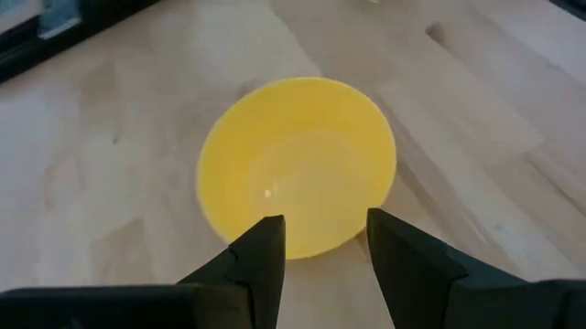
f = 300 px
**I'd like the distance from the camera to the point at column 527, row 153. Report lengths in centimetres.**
19.1 cm.

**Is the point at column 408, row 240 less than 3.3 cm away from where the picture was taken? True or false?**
False.

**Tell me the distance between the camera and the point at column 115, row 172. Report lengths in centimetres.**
26.5 cm.

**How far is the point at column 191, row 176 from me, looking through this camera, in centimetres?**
24.5 cm.

